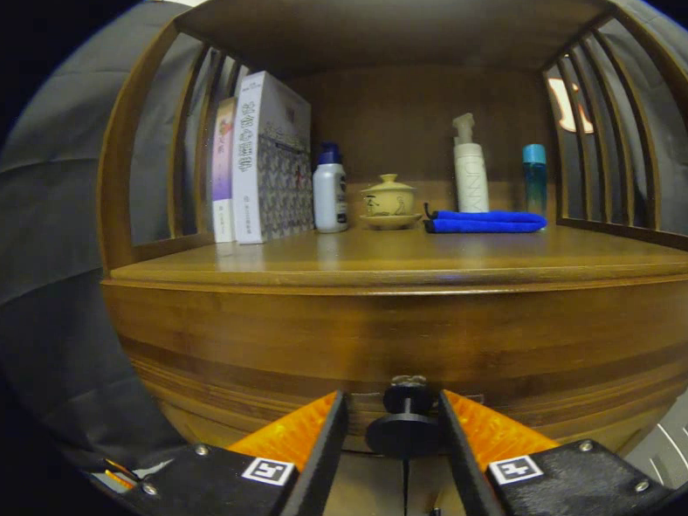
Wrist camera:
Which lies at a shorter distance from the camera: the surface at (209,114) or the surface at (361,267)?
1. the surface at (209,114) 2. the surface at (361,267)
Answer:
2
Figure out whether the surface at (491,288) or the surface at (155,179) is nearer the camera.
1. the surface at (155,179) 2. the surface at (491,288)
Answer:
2
The surface at (562,427) is how far from the camera?
1. 19.1 cm 2. 11.6 cm
Answer:
2
Which of the surface at (371,196) or the surface at (443,306) is the shorter distance from the camera?
1. the surface at (371,196) 2. the surface at (443,306)
Answer:
2
